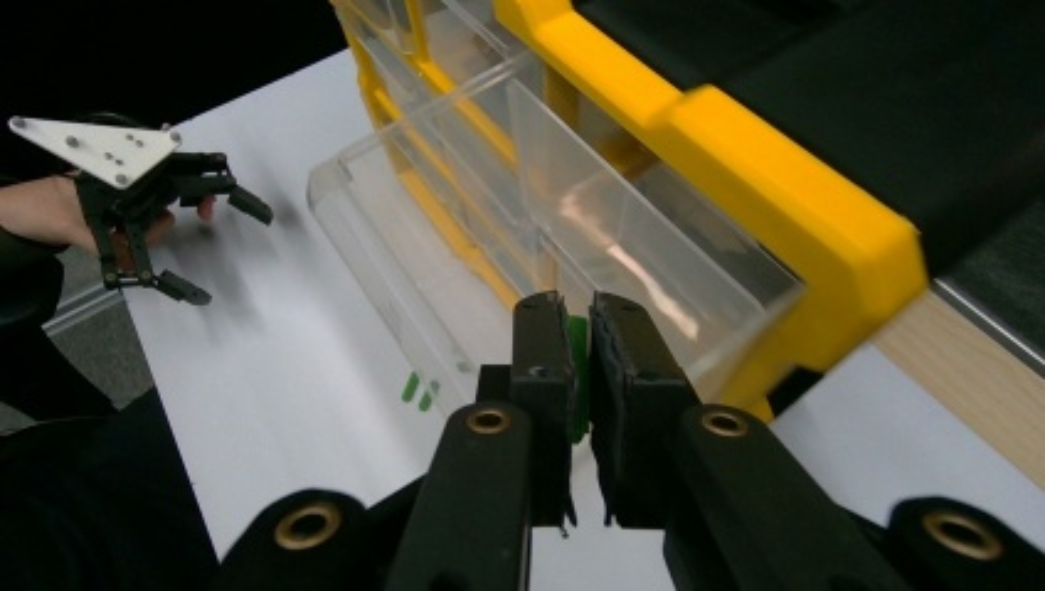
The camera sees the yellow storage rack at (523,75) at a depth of 185 mm.
